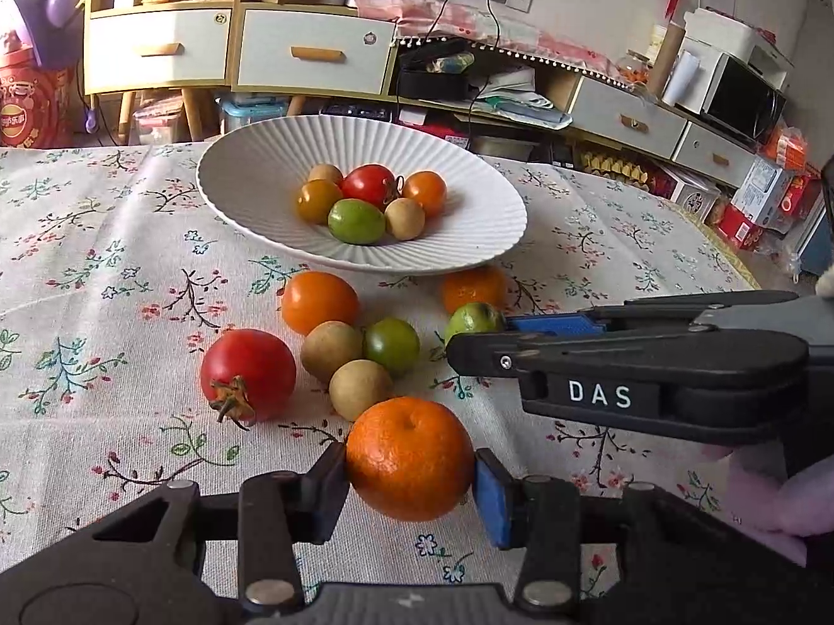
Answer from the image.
Suppose you trimmed away the right half of the picture. Would most of the flowered cloth @ [77, 295] remain?
a: no b: yes
b
If the camera swivels sideways, in which direction, left or right, is the white ribbed plate @ [247, 188] lost before it is ever centred?
a: left b: right
b
